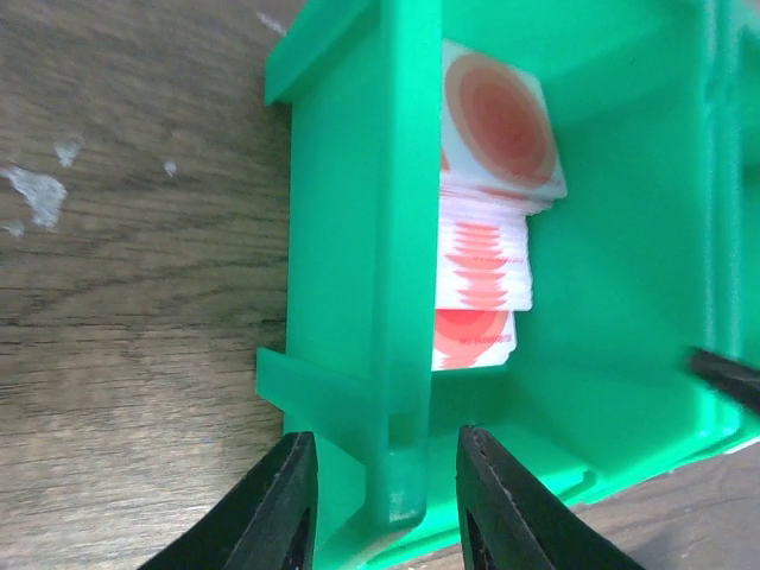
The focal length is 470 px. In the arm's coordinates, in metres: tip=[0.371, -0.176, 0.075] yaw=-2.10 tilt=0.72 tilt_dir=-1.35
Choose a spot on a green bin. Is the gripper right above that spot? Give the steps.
Green bin: at (595, 404)
Spot straight below the gripper: (387, 458)
Gap right in the picture ≈ 0.098 m
Gap up in the picture ≈ -0.004 m
Picture right, in the arm's axes = (cos(yaw), sin(yaw)) = (cos(-2.10), sin(-2.10)) = (-0.505, -0.863)
Picture up, in the arm's axes = (-sin(yaw), cos(yaw)) = (0.863, -0.505)
Move = gap right × picture right + gap up × picture up = 0.098 × (-0.505, -0.863) + (-0.004) × (0.863, -0.505) = (-0.053, -0.083) m
New position = tip + move = (0.371, -0.176) + (-0.053, -0.083) = (0.318, -0.259) m
Distance to move = √((-0.053)² + (-0.083)²) = 0.098 m
Lined up (within 0.02 m)? 0.098 ≥ 0.02, so no
